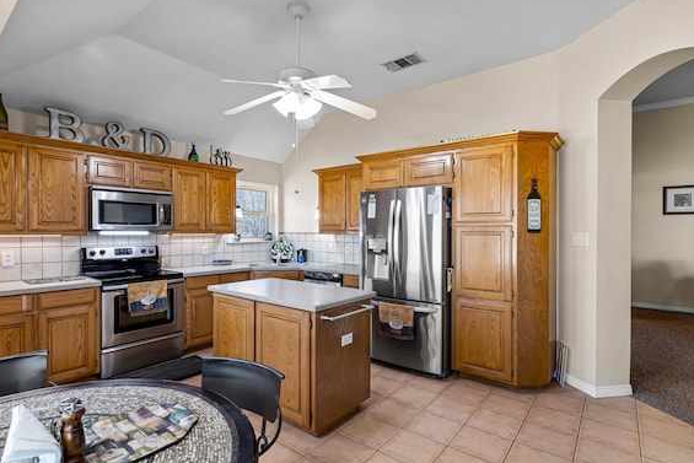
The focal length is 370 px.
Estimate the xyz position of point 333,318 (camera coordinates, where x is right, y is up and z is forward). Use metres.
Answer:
(-0.09, -0.57, 2.39)

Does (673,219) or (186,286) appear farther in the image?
(673,219)

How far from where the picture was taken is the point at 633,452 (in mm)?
2207

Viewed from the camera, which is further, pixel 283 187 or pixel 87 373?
pixel 283 187

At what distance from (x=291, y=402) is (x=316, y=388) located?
0.82 ft

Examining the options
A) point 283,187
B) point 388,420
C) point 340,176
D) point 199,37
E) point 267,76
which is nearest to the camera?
point 388,420

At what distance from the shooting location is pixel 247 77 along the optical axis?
3883 millimetres

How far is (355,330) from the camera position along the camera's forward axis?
104 inches

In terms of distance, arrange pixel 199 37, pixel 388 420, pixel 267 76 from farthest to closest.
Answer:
pixel 267 76
pixel 199 37
pixel 388 420

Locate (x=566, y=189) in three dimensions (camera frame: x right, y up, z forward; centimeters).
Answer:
(191, 36, 323)

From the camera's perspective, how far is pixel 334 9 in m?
2.81

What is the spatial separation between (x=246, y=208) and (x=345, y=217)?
1.63 metres

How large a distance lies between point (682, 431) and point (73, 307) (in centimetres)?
465

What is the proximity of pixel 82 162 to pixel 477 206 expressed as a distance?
11.9ft

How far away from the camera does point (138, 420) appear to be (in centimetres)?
117

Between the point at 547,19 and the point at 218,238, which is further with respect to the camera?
the point at 218,238

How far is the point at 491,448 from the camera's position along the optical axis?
7.38ft

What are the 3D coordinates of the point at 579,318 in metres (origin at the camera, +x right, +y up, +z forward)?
(1.97, -0.74, 3.13)

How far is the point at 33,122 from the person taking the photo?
338 cm

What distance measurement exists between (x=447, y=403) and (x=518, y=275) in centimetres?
118

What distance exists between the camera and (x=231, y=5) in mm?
2731

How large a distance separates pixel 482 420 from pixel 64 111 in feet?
14.6

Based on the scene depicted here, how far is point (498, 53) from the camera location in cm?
345
